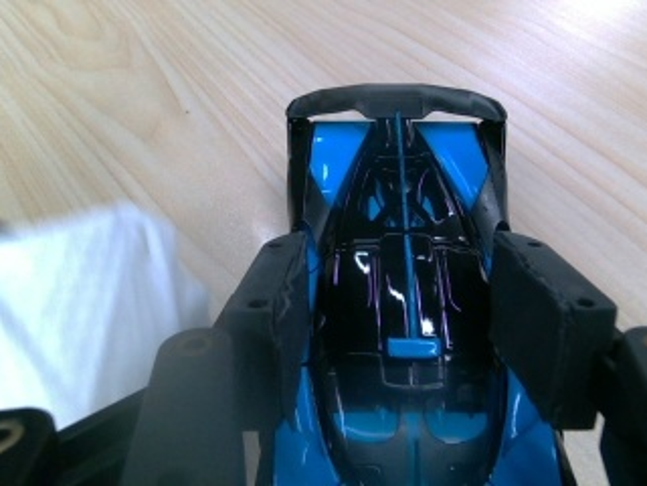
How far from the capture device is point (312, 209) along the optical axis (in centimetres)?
12.3

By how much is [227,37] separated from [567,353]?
213 millimetres

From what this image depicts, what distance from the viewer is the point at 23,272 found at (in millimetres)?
99

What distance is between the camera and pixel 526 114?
0.580 ft

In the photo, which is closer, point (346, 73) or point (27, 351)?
point (27, 351)

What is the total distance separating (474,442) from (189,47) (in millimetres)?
210

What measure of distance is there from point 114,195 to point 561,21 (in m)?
0.224

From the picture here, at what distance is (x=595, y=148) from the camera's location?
16.3 centimetres

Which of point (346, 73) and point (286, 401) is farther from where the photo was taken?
point (346, 73)

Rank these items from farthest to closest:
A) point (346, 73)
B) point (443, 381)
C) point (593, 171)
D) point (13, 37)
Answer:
1. point (13, 37)
2. point (346, 73)
3. point (593, 171)
4. point (443, 381)

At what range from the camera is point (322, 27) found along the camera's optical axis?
0.221 metres

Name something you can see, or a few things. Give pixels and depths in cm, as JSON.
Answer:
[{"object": "glossy blue-and-black toy racing car", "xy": [399, 294], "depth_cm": 9.9}]

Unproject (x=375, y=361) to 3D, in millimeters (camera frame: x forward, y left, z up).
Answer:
(94, -11, -25)

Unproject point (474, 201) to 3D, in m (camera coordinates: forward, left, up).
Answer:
(0.113, -0.040, 0.011)

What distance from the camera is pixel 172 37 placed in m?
0.223

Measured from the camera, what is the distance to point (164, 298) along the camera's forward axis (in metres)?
0.097

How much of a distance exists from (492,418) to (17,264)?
0.344 feet

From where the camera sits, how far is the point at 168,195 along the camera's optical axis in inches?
6.51
